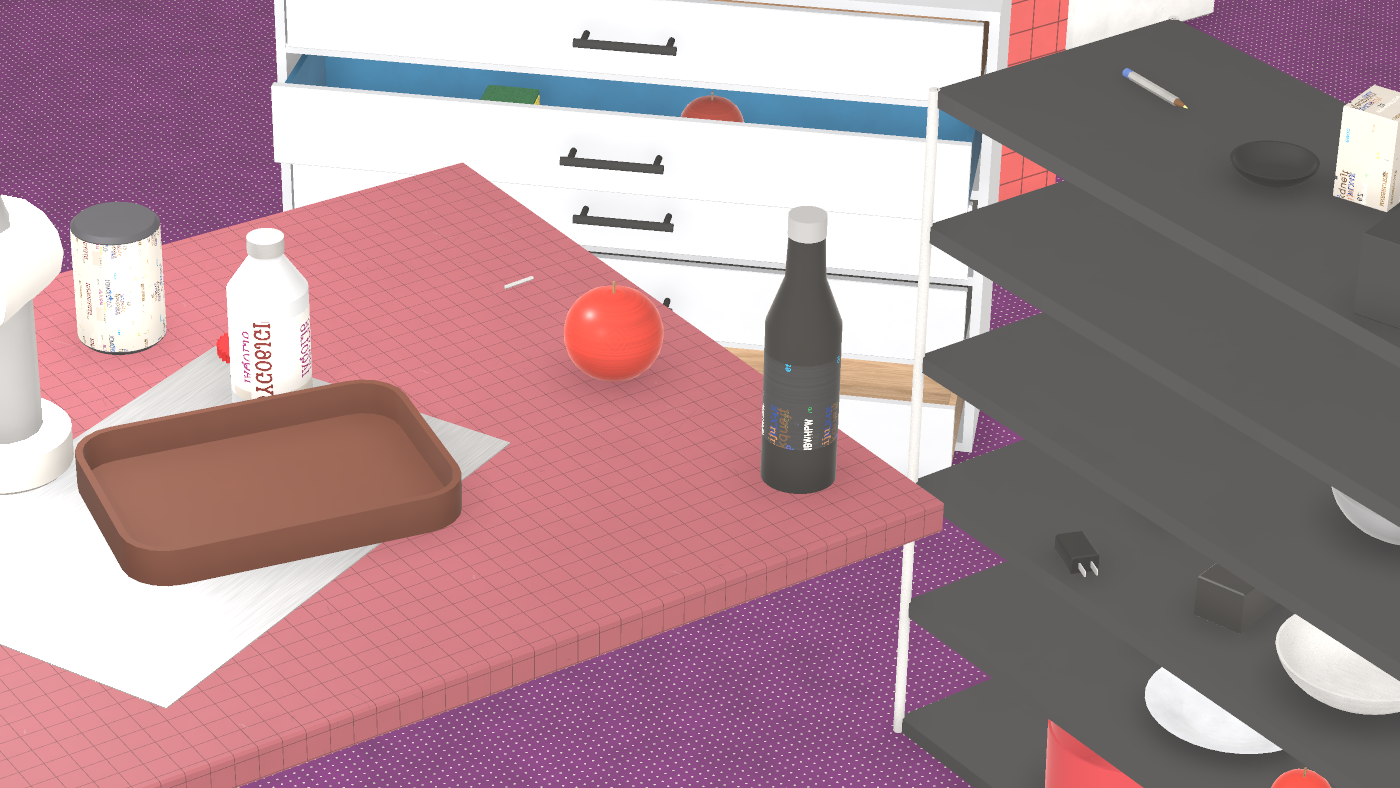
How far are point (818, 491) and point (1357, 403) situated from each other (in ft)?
2.30

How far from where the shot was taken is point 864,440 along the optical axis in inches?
170.70

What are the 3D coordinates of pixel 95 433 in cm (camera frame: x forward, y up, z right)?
(282.9, -3.1, -47.5)

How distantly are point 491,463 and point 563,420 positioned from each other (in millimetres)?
89

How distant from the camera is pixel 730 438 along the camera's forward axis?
2.90m

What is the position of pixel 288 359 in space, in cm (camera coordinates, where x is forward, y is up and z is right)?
(289.3, 2.8, -33.1)

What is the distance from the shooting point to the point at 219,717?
2551mm

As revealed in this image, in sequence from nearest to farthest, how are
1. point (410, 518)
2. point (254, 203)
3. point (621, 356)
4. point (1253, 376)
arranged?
point (410, 518) < point (621, 356) < point (1253, 376) < point (254, 203)

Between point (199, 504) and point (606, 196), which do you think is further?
point (606, 196)

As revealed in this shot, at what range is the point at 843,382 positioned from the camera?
454.4 centimetres

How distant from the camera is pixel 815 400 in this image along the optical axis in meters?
2.79

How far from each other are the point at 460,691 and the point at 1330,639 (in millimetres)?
1172

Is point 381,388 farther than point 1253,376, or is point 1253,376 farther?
point 1253,376

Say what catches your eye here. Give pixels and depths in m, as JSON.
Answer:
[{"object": "tray", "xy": [266, 481], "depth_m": 2.825}]

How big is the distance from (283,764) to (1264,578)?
113.8 cm

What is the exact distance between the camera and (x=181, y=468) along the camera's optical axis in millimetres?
2840

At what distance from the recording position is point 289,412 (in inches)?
113.94

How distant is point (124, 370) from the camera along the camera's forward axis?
2.98 metres
